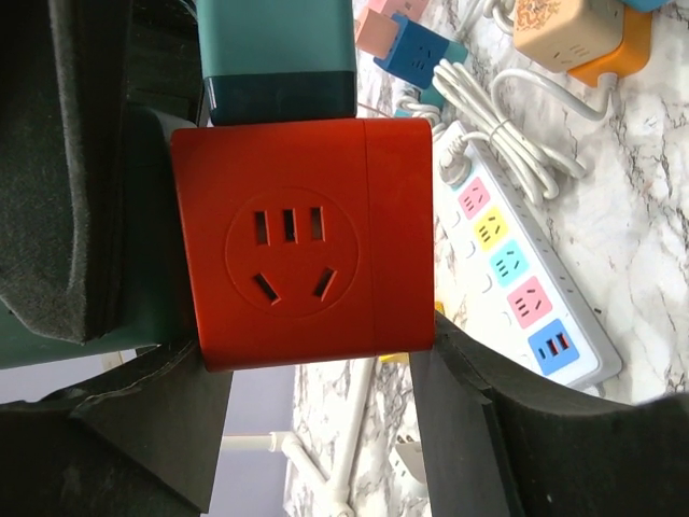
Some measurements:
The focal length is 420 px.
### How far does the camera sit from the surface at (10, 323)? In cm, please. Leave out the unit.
9.6

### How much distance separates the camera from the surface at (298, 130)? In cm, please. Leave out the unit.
9.4

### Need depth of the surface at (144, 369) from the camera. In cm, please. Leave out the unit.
8.7

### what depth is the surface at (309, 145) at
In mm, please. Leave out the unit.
94

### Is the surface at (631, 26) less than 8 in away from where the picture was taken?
Nope

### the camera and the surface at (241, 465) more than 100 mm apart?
Nope

